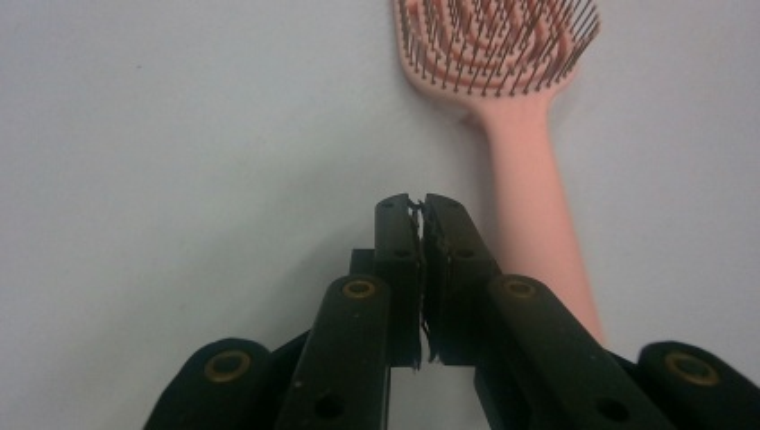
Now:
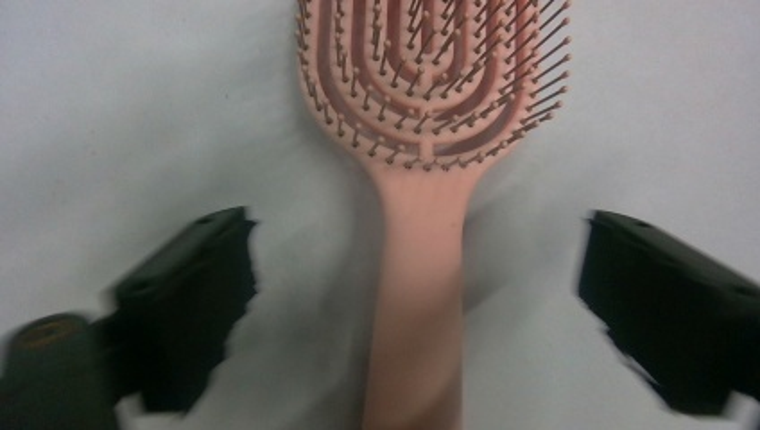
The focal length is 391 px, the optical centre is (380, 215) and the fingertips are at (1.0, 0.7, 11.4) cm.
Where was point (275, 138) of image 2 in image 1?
[389, 113]
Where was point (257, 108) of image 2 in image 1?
[374, 95]
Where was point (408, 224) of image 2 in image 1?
[506, 134]
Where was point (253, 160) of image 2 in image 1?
[376, 129]
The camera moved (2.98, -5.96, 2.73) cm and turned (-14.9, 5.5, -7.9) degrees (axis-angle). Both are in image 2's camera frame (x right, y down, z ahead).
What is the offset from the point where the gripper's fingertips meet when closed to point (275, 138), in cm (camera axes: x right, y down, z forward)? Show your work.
Same point in image 1: (389, 113)
Lens distortion: small
Corrected for the turn = (389, 113) rotated by (14.9, -5.5, 7.9) degrees = (373, -6)
Parallax in y = -6 - 138 = -144 px
Pixels from centre = -6 - 215 = -221 px
Depth = (focal length * move down - pixels from centre * move ahead) / parallax = (391 * (-5.96) - (-221) * 2.73) / (-144) = (-2330.36 - (-603.33)) / (-144) = -1727.03 / (-144) = 12.0 cm
Right of the camera = (x - centre x) * depth / focal length = (275 - 380) * 12.0 / 391 = -3.2 cm
Down from the camera = (y - centre y) * depth / focal length = (138 - 215) * 12.0 / 391 = -2.4 cm
Offset = (right, down, depth) - fingertips = (-3.2, -2.4, 12.0) - (1.0, 0.7, 11.4) = (-4.2, -3.1, 0.6) cm
Would the fingertips close on that exact spot? no
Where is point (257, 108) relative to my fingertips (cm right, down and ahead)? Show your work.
Same point in image 1: (374, 95)
Lens distortion: small
Corrected for the turn = (374, 95) rotated by (14.9, -5.5, 7.9) degrees = (359, -32)
Parallax in y = -32 - 108 = -140 px
Pixels from centre = -32 - 215 = -247 px
Depth = (focal length * move down - pixels from centre * move ahead) / parallax = (391 * (-5.96) - (-247) * 2.73) / (-140) = (-2330.36 - (-674.31)) / (-140) = -1656.05 / (-140) = 11.8 cm
Right of the camera = (x - centre x) * depth / focal length = (257 - 380) * 11.8 / 391 = -3.7 cm
Down from the camera = (y - centre y) * depth / focal length = (108 - 215) * 11.8 / 391 = -3.2 cm
Offset = (right, down, depth) - fingertips = (-3.7, -3.2, 11.8) - (1.0, 0.7, 11.4) = (-4.7, -3.9, 0.4) cm
Would the fingertips close on that exact spot? no
